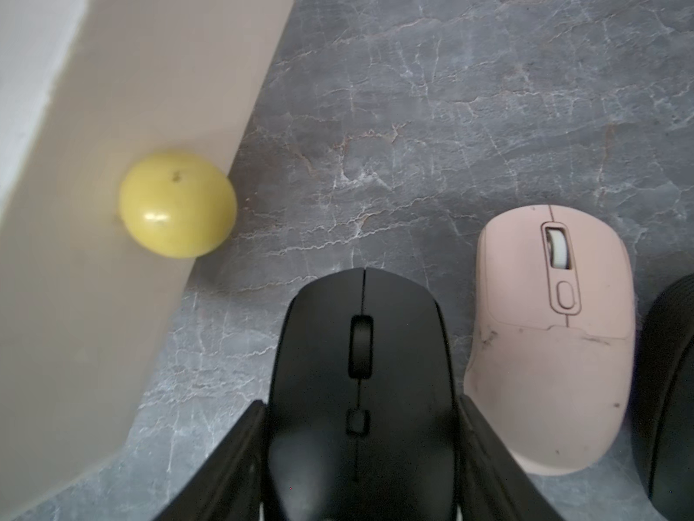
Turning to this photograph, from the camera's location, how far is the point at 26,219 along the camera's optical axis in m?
0.06

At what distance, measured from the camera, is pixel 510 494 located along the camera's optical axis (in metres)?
0.06

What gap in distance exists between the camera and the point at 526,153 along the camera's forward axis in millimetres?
153

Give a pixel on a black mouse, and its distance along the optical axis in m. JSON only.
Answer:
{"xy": [362, 361], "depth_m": 0.088}

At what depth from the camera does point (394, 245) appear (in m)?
0.16

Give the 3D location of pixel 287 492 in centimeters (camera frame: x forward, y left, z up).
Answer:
(7.7, 1.5, -5.5)

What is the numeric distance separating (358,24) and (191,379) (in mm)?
235

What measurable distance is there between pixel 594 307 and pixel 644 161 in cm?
8.7

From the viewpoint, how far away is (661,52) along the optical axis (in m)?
0.14

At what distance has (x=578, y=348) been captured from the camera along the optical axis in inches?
4.15

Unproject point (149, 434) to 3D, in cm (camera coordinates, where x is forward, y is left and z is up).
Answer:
(18.5, 12.1, -9.9)

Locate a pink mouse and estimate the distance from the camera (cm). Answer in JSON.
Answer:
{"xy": [553, 341], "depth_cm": 10.8}

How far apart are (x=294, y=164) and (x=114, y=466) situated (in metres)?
0.21

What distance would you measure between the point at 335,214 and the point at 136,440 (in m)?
0.18

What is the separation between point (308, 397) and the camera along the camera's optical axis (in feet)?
0.28

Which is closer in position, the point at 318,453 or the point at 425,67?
the point at 318,453

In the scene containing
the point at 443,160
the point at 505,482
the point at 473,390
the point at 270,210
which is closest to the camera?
the point at 505,482

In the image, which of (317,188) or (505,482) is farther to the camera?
(317,188)

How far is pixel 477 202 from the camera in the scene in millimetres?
156
